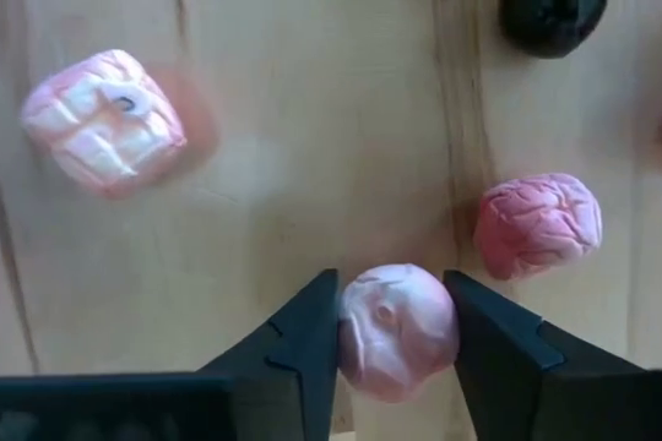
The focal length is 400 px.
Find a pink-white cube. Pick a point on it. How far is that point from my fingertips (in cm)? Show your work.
Where the fingertips would meet: pixel (402, 287), depth ≈ 10.9 cm
Pink-white cube: pixel (99, 116), depth ≈ 7.8 cm
Ahead = object depth − fingertip depth = 7.8 − 10.9 = -3.1 cm
Right of the fingertips ≈ -6.3 cm
Down from the fingertips ≈ -3.9 cm
Straight-line distance = √(ahead² + right² + down²) = √((-3.1)² + (-6.3)² + (-3.9)²) = 8.0 cm
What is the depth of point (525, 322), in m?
0.07
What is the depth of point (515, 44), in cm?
9.8
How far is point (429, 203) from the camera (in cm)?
11.2
